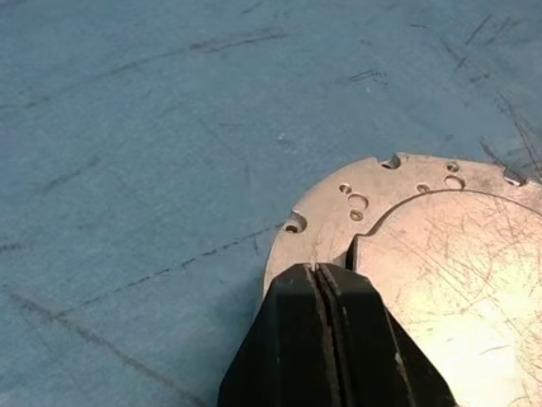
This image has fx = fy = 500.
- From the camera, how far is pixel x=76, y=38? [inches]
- The estimated depth of pixel x=76, y=38 from the camera is 7.9 inches.
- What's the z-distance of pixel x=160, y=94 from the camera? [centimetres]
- Pixel x=160, y=94 is at a depth of 18.9 centimetres.
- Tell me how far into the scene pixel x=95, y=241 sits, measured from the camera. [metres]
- Pixel x=95, y=241 appears at a camera distance of 0.143 metres.
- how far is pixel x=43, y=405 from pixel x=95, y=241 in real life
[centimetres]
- As the crow flies, pixel x=95, y=241 to pixel x=43, y=405 is 4.7 centimetres.
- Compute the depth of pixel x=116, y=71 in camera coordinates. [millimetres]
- Pixel x=116, y=71 is at a depth of 192 millimetres.
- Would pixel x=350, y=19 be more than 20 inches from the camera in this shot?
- no
